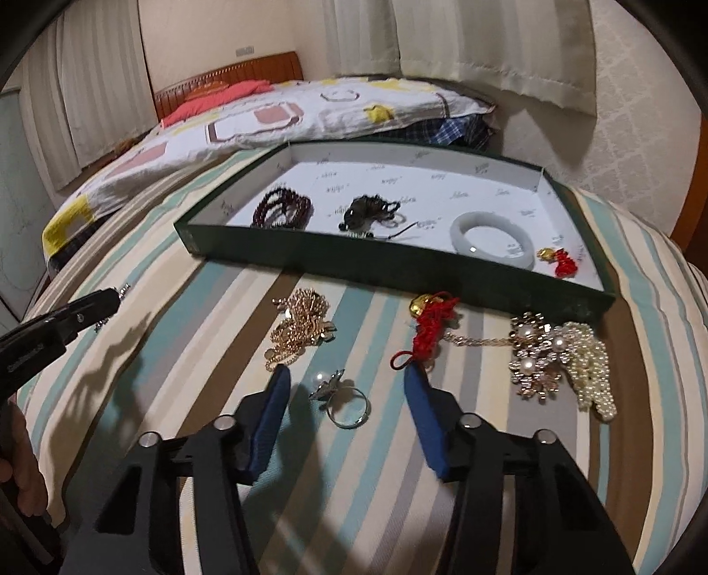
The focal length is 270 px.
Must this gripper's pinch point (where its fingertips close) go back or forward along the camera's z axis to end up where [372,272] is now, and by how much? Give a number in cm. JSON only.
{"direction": "forward", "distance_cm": 3.1}

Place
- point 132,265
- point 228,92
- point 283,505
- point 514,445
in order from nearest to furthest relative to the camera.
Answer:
point 514,445 < point 283,505 < point 132,265 < point 228,92

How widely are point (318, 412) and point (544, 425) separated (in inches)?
4.51

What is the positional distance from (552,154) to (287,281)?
916 millimetres

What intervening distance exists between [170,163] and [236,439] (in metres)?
0.655

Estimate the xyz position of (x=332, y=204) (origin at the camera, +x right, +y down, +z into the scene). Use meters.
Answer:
(-0.012, -0.092, 0.243)

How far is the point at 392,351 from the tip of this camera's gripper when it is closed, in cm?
2.7

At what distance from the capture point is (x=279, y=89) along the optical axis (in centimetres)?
160.4

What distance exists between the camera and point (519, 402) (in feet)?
0.358

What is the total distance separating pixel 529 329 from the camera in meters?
0.122

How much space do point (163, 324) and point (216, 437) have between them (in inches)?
5.43

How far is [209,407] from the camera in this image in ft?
0.405

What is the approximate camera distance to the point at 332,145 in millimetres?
303

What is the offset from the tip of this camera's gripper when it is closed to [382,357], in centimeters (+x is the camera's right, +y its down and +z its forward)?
(1.7, -0.9, 0.7)

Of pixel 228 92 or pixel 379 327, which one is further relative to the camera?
pixel 228 92

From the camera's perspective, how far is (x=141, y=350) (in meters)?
0.150

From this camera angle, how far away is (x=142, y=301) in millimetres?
184

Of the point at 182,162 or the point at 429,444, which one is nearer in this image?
the point at 429,444

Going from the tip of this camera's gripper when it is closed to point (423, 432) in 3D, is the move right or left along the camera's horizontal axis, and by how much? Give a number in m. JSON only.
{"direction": "right", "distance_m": 0.027}

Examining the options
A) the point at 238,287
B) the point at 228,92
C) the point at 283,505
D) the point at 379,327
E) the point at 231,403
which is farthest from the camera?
the point at 228,92

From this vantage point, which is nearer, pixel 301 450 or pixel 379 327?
pixel 301 450

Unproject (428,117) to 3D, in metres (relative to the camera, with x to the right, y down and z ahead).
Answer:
(0.247, -0.555, 0.644)

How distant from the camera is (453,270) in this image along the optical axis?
0.448ft

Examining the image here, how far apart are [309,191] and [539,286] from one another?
0.763ft

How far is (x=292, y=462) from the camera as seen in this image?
0.341 feet

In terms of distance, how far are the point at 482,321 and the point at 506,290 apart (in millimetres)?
23

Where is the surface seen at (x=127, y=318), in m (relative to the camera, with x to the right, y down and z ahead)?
(-0.183, 0.013, 0.173)
